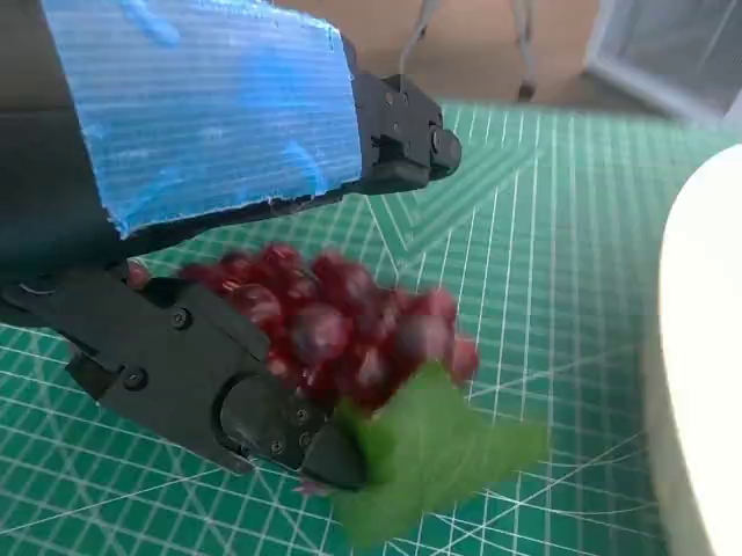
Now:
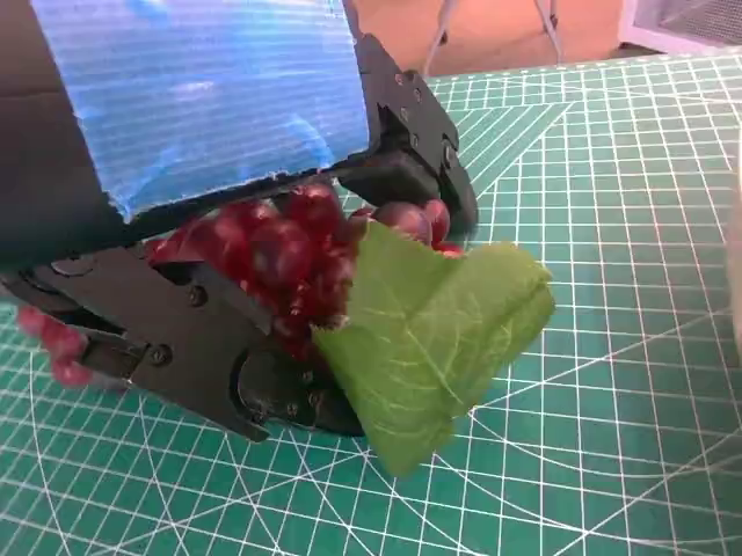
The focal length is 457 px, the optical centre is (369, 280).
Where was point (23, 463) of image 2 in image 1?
[39, 420]
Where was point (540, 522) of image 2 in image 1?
[488, 494]
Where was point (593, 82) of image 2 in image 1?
[562, 133]
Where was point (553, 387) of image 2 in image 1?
[506, 393]
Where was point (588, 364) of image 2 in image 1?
[534, 377]
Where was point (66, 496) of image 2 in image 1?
[85, 451]
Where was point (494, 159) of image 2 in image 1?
[474, 191]
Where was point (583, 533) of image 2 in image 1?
[518, 503]
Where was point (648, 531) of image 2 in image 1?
[563, 503]
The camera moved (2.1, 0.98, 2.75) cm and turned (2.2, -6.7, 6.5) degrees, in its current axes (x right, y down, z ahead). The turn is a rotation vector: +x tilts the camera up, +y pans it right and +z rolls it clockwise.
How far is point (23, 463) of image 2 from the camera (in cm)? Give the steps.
In image 1: (39, 420)
Lens distortion: small
With the camera's turn undone = (39, 420) rotated by (-2.2, 6.7, -6.5) degrees = (128, 460)
Parallax in x = 128 - 23 = 105 px
Pixels from centre = 128 - 369 = -241 px
Depth = (focal length * move right - pixels from centre * move ahead) / parallax = (457 * 2.1 - (-241) * 2.75) / 105 = (959.7 - (-662.75)) / 105 = 1622.45 / 105 = 15.5 cm
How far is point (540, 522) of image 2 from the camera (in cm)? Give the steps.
In image 1: (488, 494)
Lens distortion: small
With the camera's turn undone = (488, 494) rotated by (-2.2, 6.7, -6.5) degrees = (576, 506)
Parallax in x = 576 - 540 = 36 px
Pixels from centre = 576 - 369 = 207 px
Depth = (focal length * move right - pixels from centre * move ahead) / parallax = (457 * 2.1 - 207 * 2.75) / 36 = (959.7 - 569.25) / 36 = 390.45 / 36 = 10.8 cm
